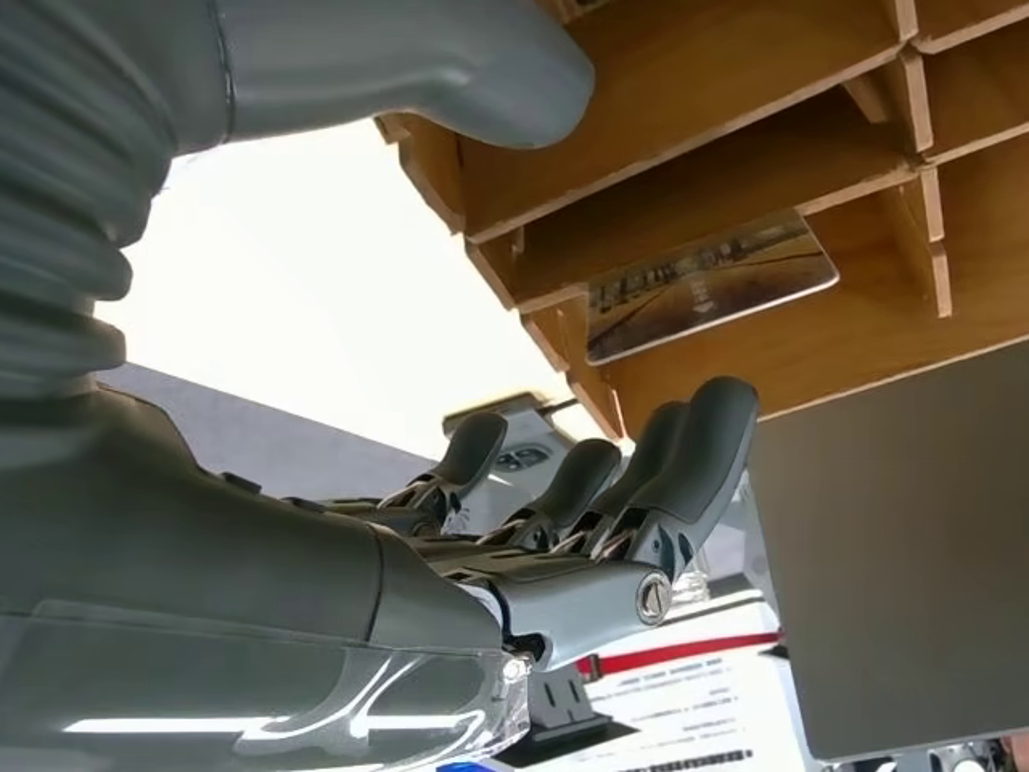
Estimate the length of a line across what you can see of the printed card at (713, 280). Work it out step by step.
Real span ≈ 5.2 cm
Edges: (588, 323), (819, 244)
Apparent span = √((819 - 588)² + (323 - 244)²) = 244 px
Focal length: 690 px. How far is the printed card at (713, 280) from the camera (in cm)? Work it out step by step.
Depth = focal length · real span / apparent span = 690 · 5.2 / 244 = 14.7 cm
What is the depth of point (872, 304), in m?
0.198
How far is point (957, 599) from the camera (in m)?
0.275
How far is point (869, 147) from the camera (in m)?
0.160
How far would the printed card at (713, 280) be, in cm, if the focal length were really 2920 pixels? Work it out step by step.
Depth = focal length · real span / apparent span = 2920 · 5.2 / 244 = 62.2 cm
